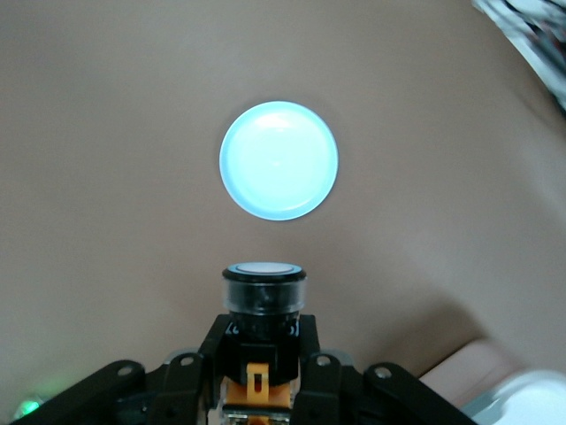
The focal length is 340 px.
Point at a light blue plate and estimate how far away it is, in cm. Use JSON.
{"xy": [278, 150], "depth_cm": 55.1}
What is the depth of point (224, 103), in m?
0.544
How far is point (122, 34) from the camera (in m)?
0.526
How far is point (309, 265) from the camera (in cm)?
58.9
